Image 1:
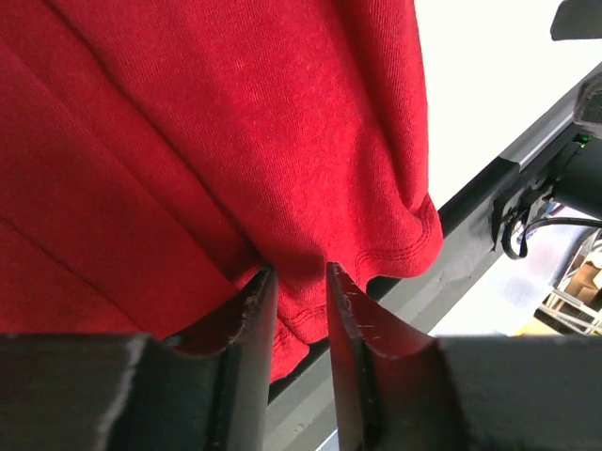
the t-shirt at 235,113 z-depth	108 millimeters
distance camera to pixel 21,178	84 millimeters
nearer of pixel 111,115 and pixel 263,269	pixel 111,115
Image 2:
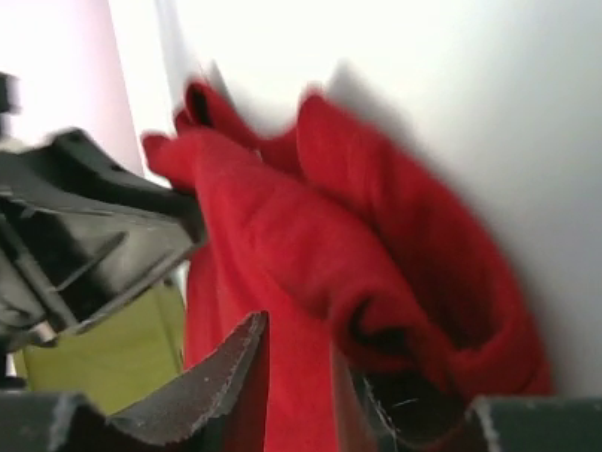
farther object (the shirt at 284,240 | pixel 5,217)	pixel 5,217
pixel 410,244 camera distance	145 millimeters
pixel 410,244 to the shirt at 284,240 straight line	36 millimeters
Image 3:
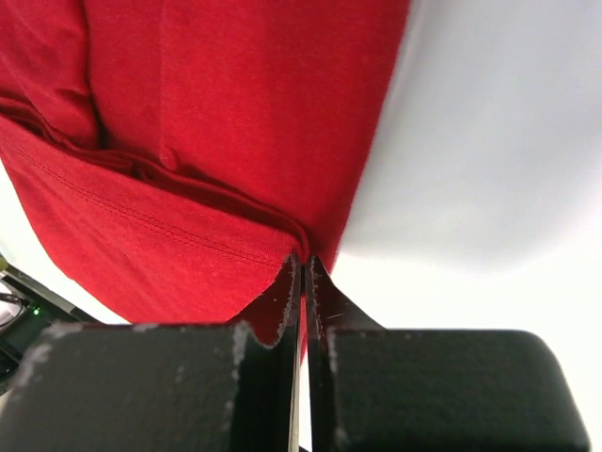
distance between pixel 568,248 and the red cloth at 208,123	154 millimeters
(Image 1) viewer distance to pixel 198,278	127 millimeters
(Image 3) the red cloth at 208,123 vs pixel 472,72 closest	pixel 472,72
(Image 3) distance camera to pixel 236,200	193 millimeters
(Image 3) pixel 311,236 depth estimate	183 millimeters
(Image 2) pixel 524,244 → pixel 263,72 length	160 millimeters
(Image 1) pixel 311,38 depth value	115 millimeters
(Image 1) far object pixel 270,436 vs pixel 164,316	pixel 270,436
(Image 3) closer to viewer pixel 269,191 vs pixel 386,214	pixel 386,214
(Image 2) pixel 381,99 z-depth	166 millimeters
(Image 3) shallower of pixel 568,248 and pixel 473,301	pixel 568,248
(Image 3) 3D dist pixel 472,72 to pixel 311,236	102 millimeters
